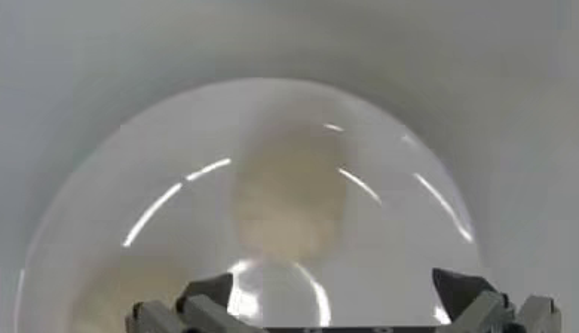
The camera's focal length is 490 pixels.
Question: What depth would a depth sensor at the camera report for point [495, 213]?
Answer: 37.7 cm

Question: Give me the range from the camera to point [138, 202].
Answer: 31.6 cm

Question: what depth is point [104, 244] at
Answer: 31.2 cm

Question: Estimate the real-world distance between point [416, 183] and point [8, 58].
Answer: 27.8 cm

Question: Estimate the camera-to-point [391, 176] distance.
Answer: 34.3 cm

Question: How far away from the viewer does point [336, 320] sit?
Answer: 34.9 cm

